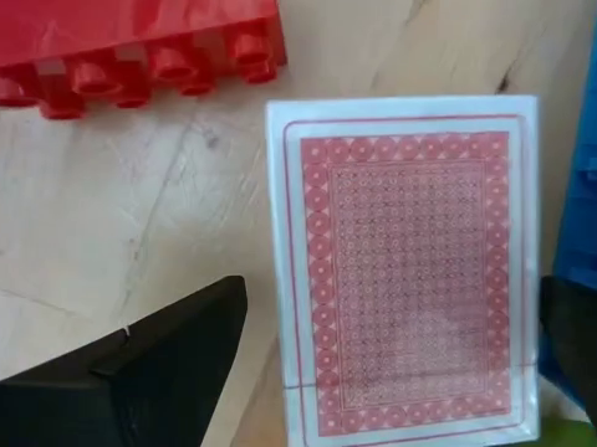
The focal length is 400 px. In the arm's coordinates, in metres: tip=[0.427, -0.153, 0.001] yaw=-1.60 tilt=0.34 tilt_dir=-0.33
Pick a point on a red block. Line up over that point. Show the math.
Red block: at (122, 50)
Spot straight below the gripper: (396, 297)
Error right in the picture ≈ -0.061 m
Error up in the picture ≈ 0.057 m
Picture right, in the arm's axes = (cos(yaw), sin(yaw)) = (cos(-1.60), sin(-1.60)) = (-0.029, -1.000)
Picture up, in the arm's axes = (-sin(yaw), cos(yaw)) = (1.000, -0.029)
Move = error right × picture right + error up × picture up = -0.061 × (-0.029, -1.000) + 0.057 × (1.000, -0.029) = (0.059, 0.059) m
New position = tip + move = (0.427, -0.153) + (0.059, 0.059) = (0.486, -0.094) m
Length of the move = √(0.059² + 0.059²) = 0.083 m
Lined up already (within 0.02 m)? 0.083 ≥ 0.02, so no
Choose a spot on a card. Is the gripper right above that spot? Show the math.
Card: at (403, 263)
Spot straight below the gripper: (396, 297)
Error right in the picture ≈ 0.001 m
Error up in the picture ≈ 0.010 m
Picture right, in the arm's axes = (cos(yaw), sin(yaw)) = (cos(-1.60), sin(-1.60)) = (-0.029, -1.000)
Picture up, in the arm's axes = (-sin(yaw), cos(yaw)) = (1.000, -0.029)
Move = error right × picture right + error up × picture up = 0.001 × (-0.029, -1.000) + 0.010 × (1.000, -0.029) = (0.010, -0.001) m
New position = tip + move = (0.427, -0.153) + (0.010, -0.001) = (0.437, -0.154) m
Length of the move = √(0.010² + (-0.001)²) = 0.010 m
Lined up (within 0.02 m)? 0.010 < 0.02, so yes
